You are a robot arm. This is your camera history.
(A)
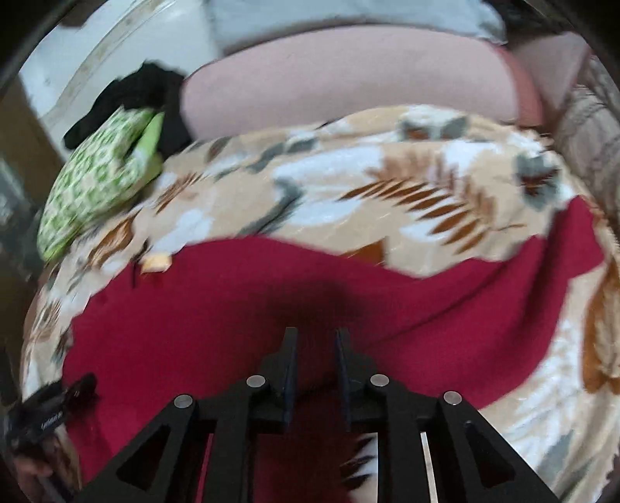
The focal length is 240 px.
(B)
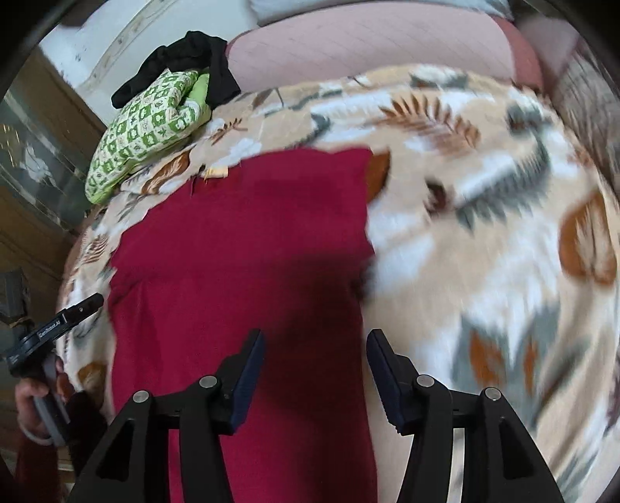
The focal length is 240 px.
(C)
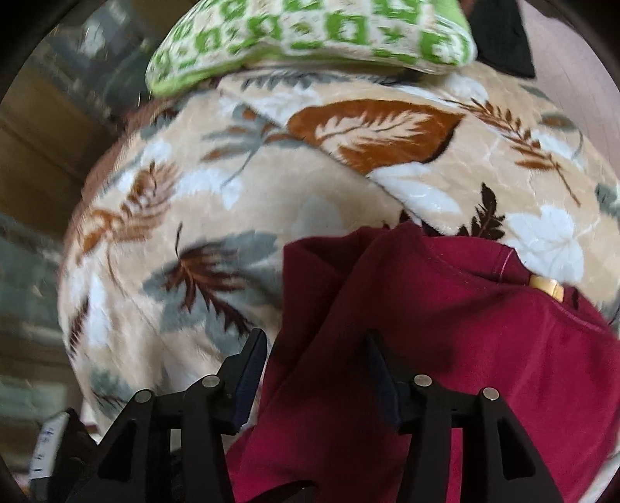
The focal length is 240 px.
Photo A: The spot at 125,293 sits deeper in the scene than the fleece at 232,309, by 0.043 meters.
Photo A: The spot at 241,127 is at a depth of 0.345 meters.
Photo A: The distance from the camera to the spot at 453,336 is 0.130 meters.
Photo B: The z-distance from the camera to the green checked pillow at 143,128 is 0.376 meters.
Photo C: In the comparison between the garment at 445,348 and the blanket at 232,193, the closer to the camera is the garment.
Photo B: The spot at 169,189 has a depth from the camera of 0.376 meters.
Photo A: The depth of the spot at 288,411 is 0.071 meters.
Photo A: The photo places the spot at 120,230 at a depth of 0.329 meters.
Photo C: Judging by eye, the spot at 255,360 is 0.098 meters from the camera.
